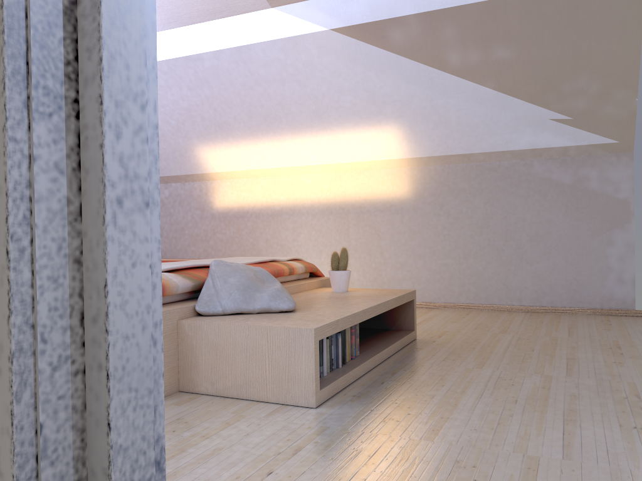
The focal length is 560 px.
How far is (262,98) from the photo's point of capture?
4.83 m

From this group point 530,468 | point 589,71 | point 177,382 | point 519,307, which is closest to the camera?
point 530,468

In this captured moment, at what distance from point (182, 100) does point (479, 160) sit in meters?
2.72

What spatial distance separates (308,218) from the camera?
17.4 feet

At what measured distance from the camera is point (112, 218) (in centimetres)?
61

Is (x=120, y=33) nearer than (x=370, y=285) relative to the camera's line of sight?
Yes

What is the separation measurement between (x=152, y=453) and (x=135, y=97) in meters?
0.42

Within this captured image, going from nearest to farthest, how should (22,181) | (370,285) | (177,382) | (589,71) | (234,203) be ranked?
1. (22,181)
2. (177,382)
3. (589,71)
4. (370,285)
5. (234,203)

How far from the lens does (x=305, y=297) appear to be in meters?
3.16

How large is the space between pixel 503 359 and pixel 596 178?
2143 millimetres

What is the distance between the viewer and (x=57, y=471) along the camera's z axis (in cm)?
58

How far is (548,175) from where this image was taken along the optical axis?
4.43 m

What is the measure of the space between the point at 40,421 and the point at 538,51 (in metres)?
4.04

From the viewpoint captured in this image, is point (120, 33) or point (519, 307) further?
point (519, 307)

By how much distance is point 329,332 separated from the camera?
224 centimetres

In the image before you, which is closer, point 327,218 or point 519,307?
point 519,307

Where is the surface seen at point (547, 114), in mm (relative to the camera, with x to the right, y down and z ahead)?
(1694, -947, 4168)

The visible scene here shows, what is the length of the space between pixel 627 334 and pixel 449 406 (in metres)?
2.00

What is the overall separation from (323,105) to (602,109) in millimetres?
2133

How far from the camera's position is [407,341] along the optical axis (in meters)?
3.27

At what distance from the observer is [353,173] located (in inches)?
201

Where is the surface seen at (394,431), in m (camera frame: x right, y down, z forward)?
(0.24, 0.64, 1.85)

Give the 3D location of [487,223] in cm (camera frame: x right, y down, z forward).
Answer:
(139, -14, 463)
